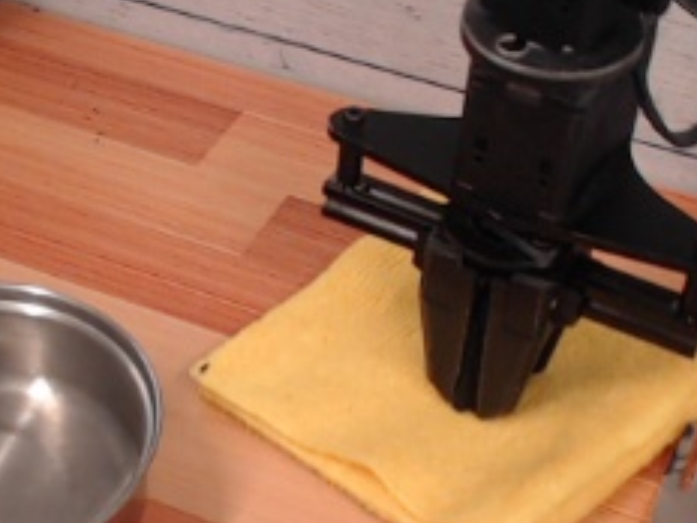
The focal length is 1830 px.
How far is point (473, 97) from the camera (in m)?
0.412
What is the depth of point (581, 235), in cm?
42.1
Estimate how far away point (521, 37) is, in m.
0.396
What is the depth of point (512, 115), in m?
0.409
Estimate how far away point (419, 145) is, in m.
0.442
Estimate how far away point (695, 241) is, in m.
0.421
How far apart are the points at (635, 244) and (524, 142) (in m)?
0.035
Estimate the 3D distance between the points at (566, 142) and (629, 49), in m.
0.025
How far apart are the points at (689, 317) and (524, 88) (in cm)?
7.0
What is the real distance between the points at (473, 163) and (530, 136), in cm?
1.8
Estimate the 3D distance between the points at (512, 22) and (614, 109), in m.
0.042
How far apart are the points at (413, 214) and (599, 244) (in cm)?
5.2
